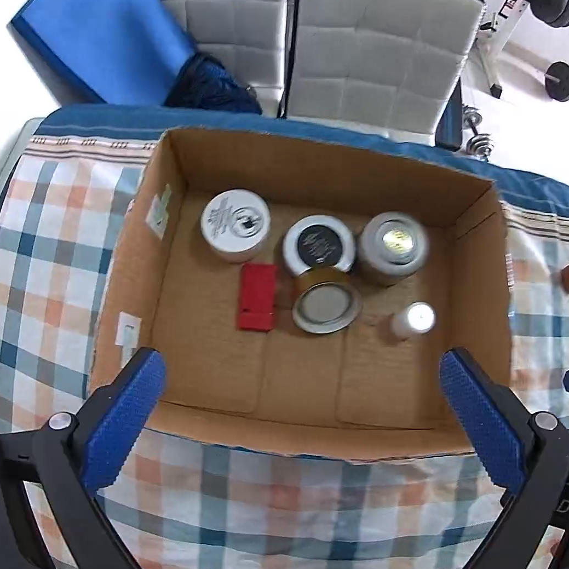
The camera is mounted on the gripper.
Prompt: After the black-lidded jar near [319, 244] and the small white bottle near [412, 320] trade places, the small white bottle near [412, 320] ends up on which side of where it started in the image, right or left?
A: right B: left
Response: B

Prompt: Which way should the silver tin near [394, 246] slide to get farther from the centre of the photo, right or left?
A: left B: right
Response: B

Prompt: Stitching this image onto the left end of a panorama, would the silver tin near [394, 246] sit nearer the stitch line than the far edge?
A: yes B: no
Response: A

Prompt: Suppose the image were accidentally flipped top-to-bottom. On which side of centre would the small white bottle near [412, 320] then be, right or left?
A: left B: right
Response: B

